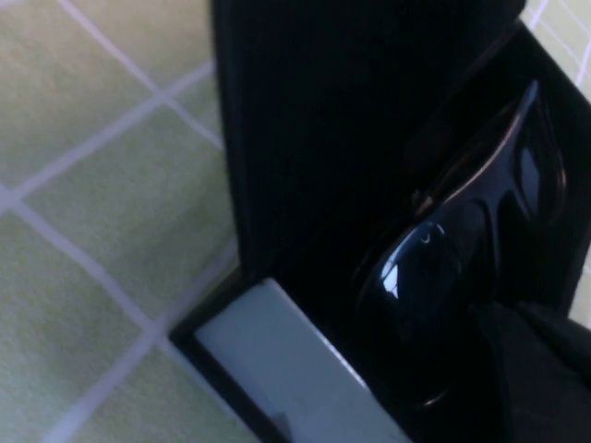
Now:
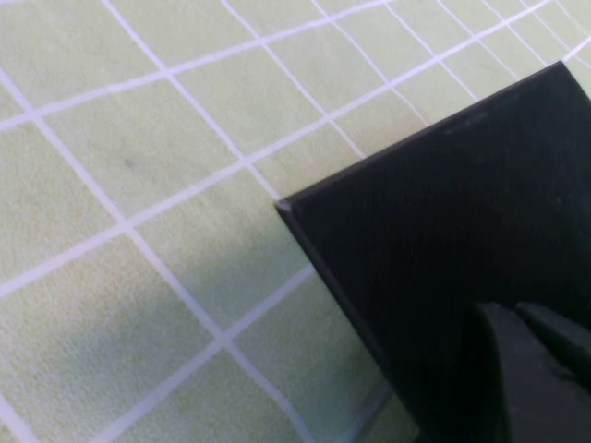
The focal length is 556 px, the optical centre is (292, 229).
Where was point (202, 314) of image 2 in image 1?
out of view
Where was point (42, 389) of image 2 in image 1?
out of view
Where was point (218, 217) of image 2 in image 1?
[2, 49]
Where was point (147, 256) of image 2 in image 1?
out of view
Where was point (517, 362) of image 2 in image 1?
on the gripper
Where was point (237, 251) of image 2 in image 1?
[31, 91]
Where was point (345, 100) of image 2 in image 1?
out of view
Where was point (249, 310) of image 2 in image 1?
[48, 162]
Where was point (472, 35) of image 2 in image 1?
out of view
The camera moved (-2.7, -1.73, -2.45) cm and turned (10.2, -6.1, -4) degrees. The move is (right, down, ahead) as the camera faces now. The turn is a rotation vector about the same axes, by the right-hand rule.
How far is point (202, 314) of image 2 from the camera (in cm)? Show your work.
Match in image 1: out of view, so can't triangulate
Estimated depth: about 14.3 cm
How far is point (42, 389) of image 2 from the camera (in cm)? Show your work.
Match in image 1: out of view, so can't triangulate
Estimated depth: about 11.8 cm
